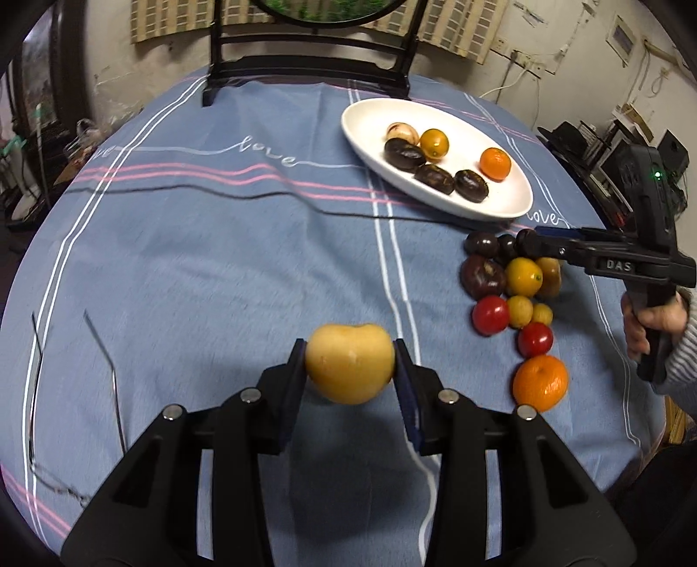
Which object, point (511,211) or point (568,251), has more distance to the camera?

point (511,211)

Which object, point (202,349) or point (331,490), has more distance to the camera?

point (202,349)

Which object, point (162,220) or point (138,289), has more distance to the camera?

point (162,220)

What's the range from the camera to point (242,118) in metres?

0.289m

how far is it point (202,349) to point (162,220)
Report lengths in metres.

0.120m

